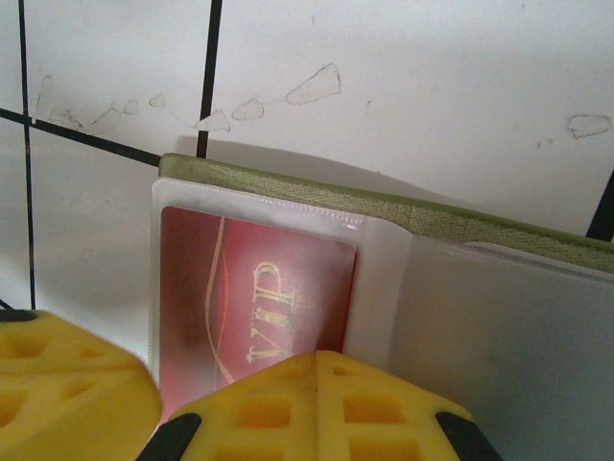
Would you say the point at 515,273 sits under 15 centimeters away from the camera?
yes

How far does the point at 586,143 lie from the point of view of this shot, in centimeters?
6.8 centimeters

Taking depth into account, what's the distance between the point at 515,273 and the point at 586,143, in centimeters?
2.7 centimeters

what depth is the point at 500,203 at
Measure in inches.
3.0 inches

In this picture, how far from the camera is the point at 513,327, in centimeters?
7.3 centimeters

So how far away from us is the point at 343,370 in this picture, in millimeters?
81 millimeters

